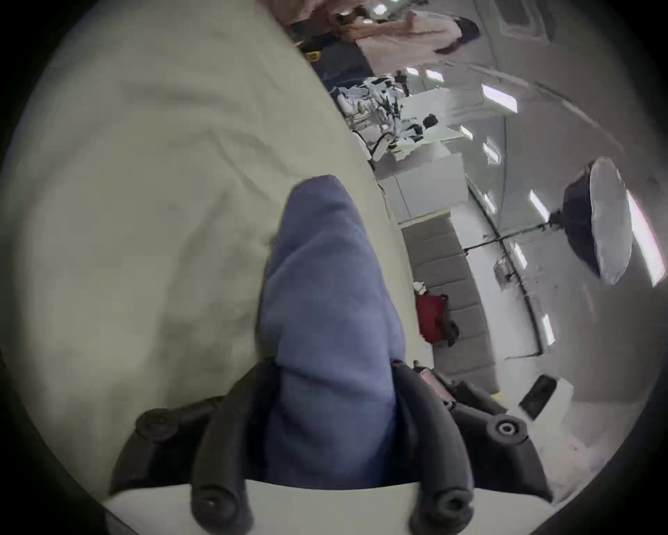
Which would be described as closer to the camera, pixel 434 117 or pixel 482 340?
pixel 482 340

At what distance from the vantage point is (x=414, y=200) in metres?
3.170

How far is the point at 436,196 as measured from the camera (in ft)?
9.971

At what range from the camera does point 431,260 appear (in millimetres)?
1080

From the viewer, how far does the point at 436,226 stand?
1.160 m

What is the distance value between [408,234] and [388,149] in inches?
88.32

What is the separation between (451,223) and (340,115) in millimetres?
923

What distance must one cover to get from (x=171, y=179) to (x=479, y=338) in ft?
3.660

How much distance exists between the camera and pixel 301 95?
0.977 ft

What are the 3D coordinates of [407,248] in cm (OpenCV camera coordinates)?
(46.5, -12.4, 120.2)

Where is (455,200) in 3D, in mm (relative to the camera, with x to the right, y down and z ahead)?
(2190, -1226, 3020)

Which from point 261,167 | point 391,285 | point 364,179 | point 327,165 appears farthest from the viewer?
point 364,179

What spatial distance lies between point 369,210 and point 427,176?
118.20 inches

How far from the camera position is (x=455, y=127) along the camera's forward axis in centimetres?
408.3

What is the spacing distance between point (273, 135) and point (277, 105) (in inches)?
3.09

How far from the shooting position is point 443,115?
3865mm

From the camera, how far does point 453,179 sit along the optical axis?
273.3cm

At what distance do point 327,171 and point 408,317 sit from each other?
0.548m

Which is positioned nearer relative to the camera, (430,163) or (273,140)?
(273,140)

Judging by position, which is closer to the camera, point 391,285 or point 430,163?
point 391,285

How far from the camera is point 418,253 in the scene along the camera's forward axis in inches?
45.09

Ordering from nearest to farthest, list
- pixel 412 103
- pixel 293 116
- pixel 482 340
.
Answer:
pixel 293 116 → pixel 482 340 → pixel 412 103

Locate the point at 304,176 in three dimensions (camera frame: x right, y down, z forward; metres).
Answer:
(-0.035, -0.107, 0.215)
